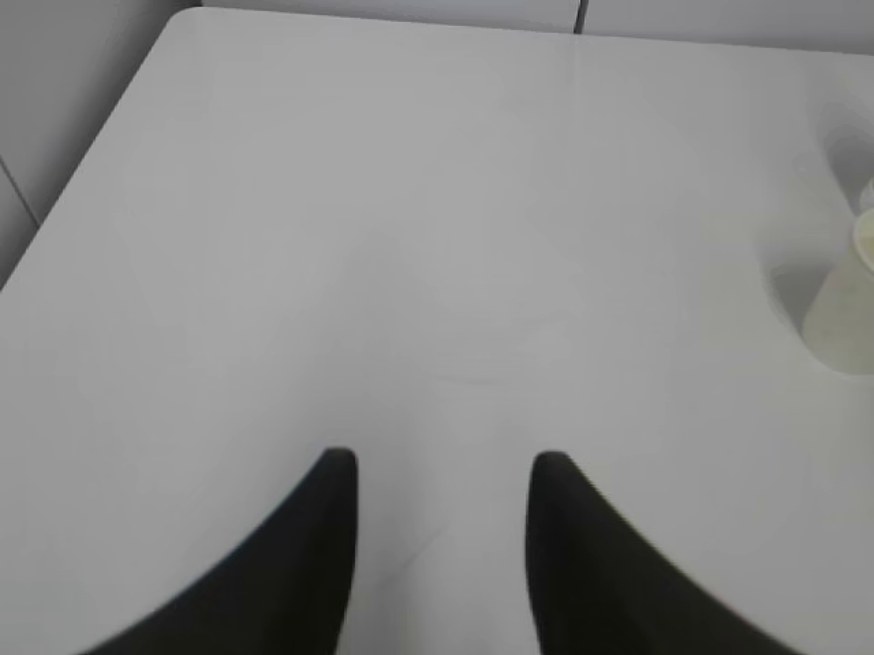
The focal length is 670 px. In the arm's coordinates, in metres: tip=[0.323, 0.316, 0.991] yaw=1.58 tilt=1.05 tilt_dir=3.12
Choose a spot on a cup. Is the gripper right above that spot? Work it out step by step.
Cup: at (847, 307)
Where the gripper would land: below the picture
Gap right in the picture: about 0.245 m
Gap up in the picture: about 0.202 m
Picture right, in the arm's axes = (cos(yaw), sin(yaw)) = (cos(1.58), sin(1.58)) = (-0.009, 1.000)
Picture up, in the arm's axes = (-sin(yaw), cos(yaw)) = (-1.000, -0.009)
Move = gap right * picture right + gap up * picture up = 0.245 * (-0.009, 1.000) + 0.202 * (-1.000, -0.009) = (-0.204, 0.243) m
Goal = tip + move = (0.323, 0.316) + (-0.204, 0.243) = (0.119, 0.559) m
Distance to move = sqrt((-0.204)^2 + 0.243^2) = 0.317 m
Lined up (within 0.02 m)? 0.317 >= 0.02, so no
